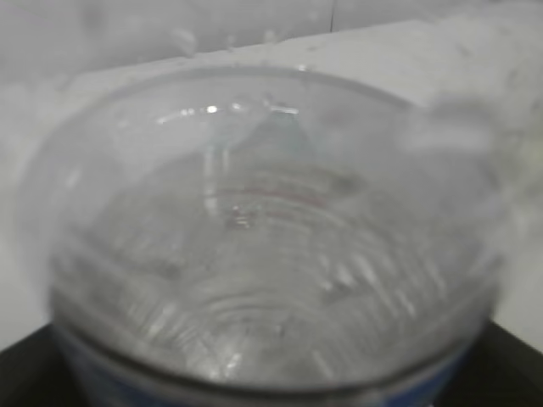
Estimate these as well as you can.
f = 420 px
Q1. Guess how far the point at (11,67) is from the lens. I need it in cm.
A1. The camera is 34.5 centimeters from the point at (11,67).

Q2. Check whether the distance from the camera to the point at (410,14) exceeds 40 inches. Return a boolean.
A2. False

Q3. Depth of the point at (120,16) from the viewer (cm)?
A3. 37.2 centimeters, roughly.

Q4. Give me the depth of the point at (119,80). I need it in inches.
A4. 13.9 inches.

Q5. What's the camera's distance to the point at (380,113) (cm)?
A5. 33.6 centimeters.

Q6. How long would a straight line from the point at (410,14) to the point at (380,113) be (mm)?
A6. My estimate is 318 millimeters.

